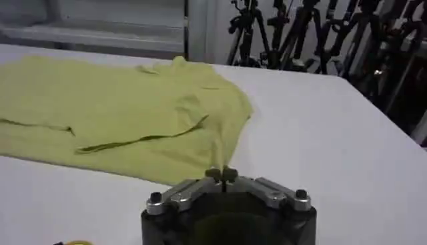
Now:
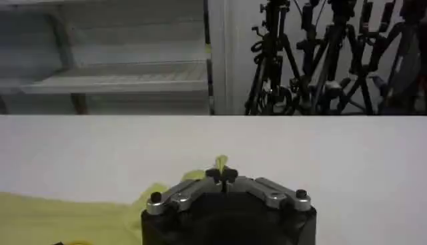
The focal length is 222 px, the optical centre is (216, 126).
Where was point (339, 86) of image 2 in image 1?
[303, 65]
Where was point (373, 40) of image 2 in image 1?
[338, 27]
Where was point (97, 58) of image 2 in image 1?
[83, 13]
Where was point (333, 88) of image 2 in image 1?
[297, 66]
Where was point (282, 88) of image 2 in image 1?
[251, 60]
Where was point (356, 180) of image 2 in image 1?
[260, 100]
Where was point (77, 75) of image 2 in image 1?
[62, 26]
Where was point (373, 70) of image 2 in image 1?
[335, 55]
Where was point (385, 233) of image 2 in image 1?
[260, 120]
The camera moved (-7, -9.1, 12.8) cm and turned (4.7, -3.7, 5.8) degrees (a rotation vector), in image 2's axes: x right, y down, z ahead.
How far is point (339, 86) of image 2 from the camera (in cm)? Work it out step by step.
Match in image 1: (303, 65)
Lens distortion: small
With the camera's turn undone = (303, 65) rotated by (-4.7, 3.7, -5.8) degrees = (312, 74)
Shift in x = 312 - 339 = -27 px
Pixels from centre = 312 - 216 = 96 px
Depth = (focal length × move right - pixels from centre × move ahead) / shift = (222 × (-7) - 96 × 12.8) / (-27) = (-1554 - 1228.8) / (-27) = -2782.8 / (-27) = 103.1 cm
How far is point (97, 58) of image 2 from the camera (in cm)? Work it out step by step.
Match in image 1: (83, 13)
Lens distortion: small
With the camera's turn undone = (83, 13) rotated by (-4.7, 3.7, -5.8) degrees = (97, 51)
Shift in y = 51 - 58 = -7 px, too small to triangulate
Depth ≈ 128.9 cm
